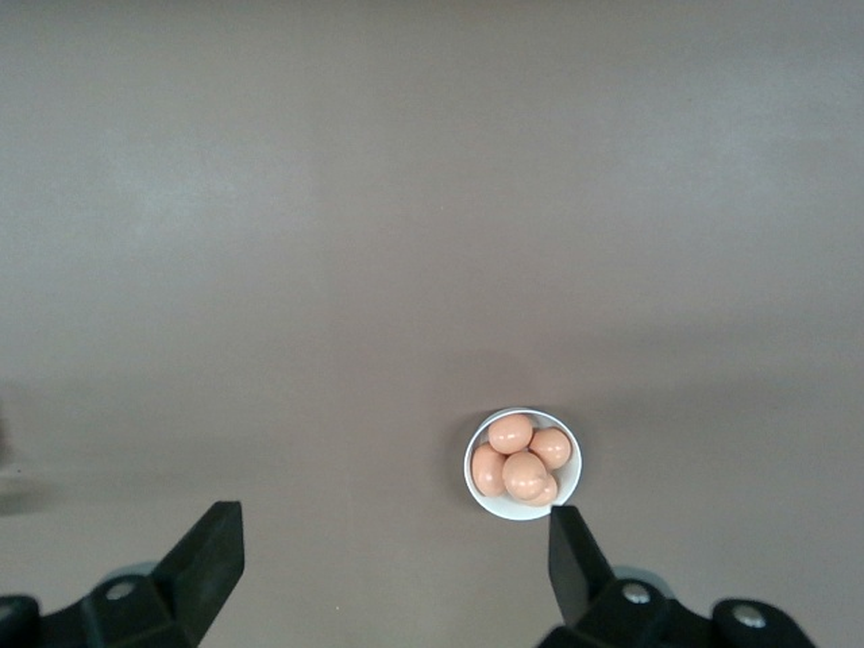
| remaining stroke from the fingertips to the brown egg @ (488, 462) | 35.3 centimeters |
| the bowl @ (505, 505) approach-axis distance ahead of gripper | 35.7 centimeters |
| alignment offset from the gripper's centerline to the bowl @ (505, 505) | Right: 8.7 centimeters; down: 16.8 centimeters |
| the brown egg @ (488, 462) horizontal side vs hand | Right |
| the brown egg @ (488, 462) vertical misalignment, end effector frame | Down: 12.0 centimeters |
